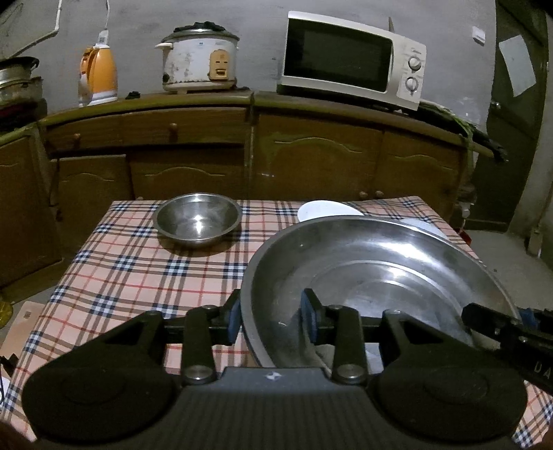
In camera coordinates, the spot at column 346, row 356 has a depth of 6.9 cm.
The distance from the camera to the spot at column 334, row 101 comes out to 73.3 cm.
Measured from the camera, the spot at column 281, row 181 is 77.1 cm away.
The z-distance from the camera to the spot at column 153, row 164 is 72.1 cm.
From the spot at column 281, row 181 to the spot at column 265, row 160 it is 8.2 cm.
The spot at column 400, row 399 appears at a camera distance of 4.7 cm.
The distance from the spot at column 334, row 101 to the spot at column 351, row 149 is 17.6 cm.
